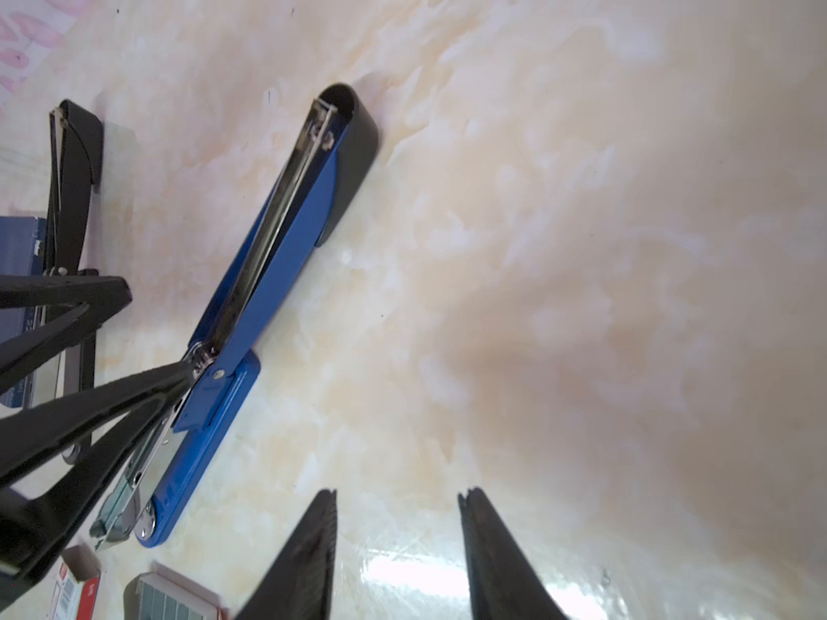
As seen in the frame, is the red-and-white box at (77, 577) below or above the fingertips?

In the frame, the red-and-white box at (77, 577) is below the fingertips.

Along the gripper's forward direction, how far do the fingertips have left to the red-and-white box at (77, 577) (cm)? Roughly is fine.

Estimated 9 cm.

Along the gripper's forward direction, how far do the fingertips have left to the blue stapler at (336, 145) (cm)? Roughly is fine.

Estimated 10 cm.

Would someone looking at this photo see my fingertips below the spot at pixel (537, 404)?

Yes.

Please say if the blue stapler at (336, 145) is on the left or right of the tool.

I'd say left.

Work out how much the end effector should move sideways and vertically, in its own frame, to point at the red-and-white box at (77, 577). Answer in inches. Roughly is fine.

It's 9 in to the left and 8 in down in the gripper's frame.

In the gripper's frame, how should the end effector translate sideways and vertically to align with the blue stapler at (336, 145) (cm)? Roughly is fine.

Aligning the claw with the blue stapler at (336, 145) in the end effector's frame takes 2 cm to the left and 8 cm up.

